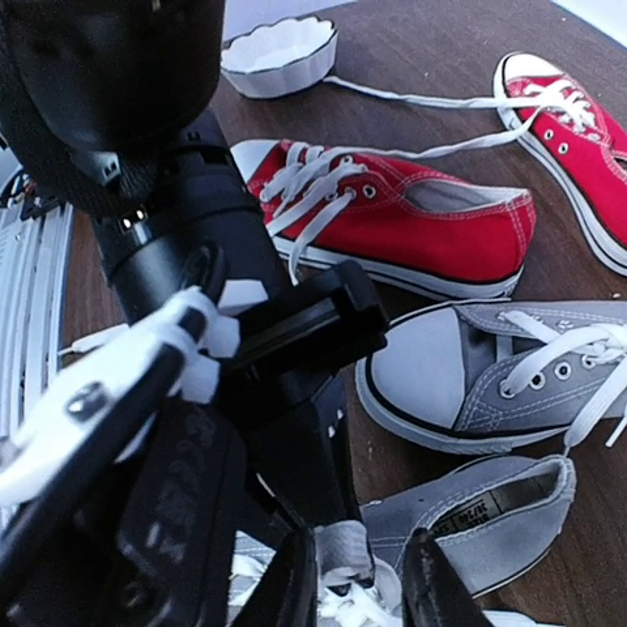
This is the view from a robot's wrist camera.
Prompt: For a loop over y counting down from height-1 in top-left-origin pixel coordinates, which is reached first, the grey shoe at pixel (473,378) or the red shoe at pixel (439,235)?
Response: the grey shoe

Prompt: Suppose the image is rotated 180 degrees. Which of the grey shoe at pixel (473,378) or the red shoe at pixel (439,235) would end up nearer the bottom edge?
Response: the red shoe

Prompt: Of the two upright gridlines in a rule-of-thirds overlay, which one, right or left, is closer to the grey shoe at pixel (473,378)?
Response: right

